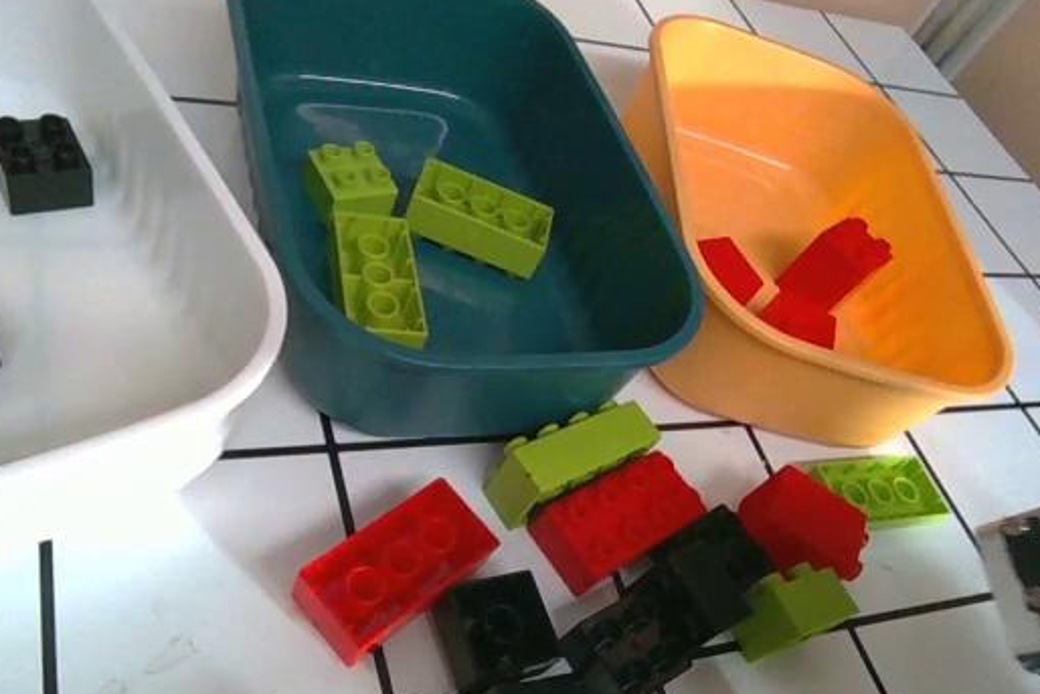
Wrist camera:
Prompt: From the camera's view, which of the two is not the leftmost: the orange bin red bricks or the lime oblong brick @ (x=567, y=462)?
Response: the orange bin red bricks

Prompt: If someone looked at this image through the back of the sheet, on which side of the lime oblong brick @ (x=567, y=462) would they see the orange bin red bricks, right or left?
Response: left

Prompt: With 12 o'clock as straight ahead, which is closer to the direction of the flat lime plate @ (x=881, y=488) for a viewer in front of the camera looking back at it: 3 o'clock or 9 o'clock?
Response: 9 o'clock

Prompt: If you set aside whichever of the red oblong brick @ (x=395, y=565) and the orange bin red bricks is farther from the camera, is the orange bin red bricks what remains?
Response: no

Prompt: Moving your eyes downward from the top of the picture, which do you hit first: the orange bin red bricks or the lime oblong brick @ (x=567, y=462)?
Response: the orange bin red bricks

